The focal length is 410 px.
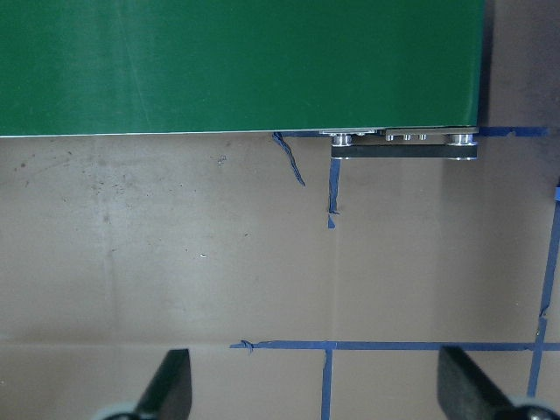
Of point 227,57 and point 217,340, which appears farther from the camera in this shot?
point 217,340

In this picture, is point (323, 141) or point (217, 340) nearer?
point (323, 141)

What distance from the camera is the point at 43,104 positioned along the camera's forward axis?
1.135ft

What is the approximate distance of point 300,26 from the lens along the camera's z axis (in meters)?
0.331

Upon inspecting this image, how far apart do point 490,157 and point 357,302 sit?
0.207 meters

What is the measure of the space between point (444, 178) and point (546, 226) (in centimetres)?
12.3

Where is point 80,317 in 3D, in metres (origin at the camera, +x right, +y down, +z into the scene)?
(-0.230, 0.122, 0.463)

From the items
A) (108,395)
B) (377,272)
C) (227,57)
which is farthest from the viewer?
(108,395)

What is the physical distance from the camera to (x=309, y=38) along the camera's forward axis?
1.090ft

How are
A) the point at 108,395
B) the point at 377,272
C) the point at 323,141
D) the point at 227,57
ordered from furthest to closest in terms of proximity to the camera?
the point at 108,395, the point at 377,272, the point at 323,141, the point at 227,57

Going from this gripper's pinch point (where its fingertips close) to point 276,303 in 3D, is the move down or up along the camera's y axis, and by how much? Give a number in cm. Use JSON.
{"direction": "down", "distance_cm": 4.7}

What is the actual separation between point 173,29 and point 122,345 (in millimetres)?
346

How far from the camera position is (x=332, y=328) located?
18.10 inches

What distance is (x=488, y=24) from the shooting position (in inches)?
15.43

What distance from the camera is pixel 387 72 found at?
33.6 centimetres

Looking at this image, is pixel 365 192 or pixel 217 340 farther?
pixel 217 340

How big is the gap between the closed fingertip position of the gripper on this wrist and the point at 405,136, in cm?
23.9

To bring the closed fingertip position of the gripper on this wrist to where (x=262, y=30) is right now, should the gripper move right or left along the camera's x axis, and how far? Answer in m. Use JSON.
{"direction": "left", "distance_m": 0.027}

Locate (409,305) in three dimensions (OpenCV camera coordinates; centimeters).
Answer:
(14.2, 10.6, 45.2)

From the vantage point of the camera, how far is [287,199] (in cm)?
43.1

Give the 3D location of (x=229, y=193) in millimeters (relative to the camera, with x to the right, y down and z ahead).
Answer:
(-55, -17, 431)

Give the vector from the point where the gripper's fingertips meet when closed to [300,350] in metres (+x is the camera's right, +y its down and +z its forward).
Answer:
(0.010, 0.103, 0.306)

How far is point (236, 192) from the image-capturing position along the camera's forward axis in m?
0.431

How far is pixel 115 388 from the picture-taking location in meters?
0.481

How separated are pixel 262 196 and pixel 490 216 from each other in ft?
0.793

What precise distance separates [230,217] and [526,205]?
313 millimetres

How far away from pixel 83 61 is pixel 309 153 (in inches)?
8.68
